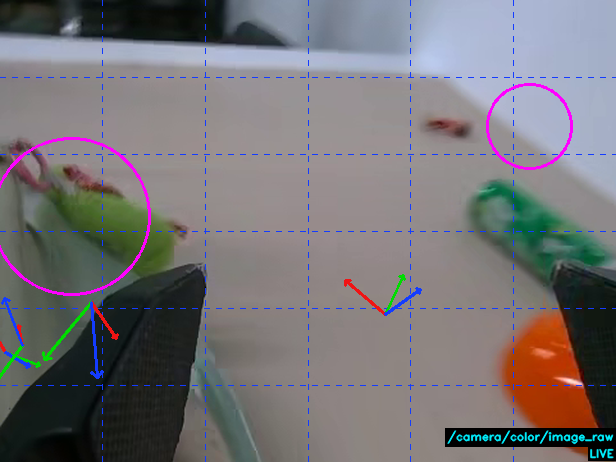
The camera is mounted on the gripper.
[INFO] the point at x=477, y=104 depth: 83.9cm
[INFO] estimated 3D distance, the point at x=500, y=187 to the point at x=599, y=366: 42.4cm
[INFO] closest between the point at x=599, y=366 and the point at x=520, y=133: the point at x=599, y=366
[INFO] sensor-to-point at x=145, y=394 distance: 7.2cm
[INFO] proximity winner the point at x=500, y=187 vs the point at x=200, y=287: the point at x=200, y=287
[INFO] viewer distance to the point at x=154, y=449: 7.5cm
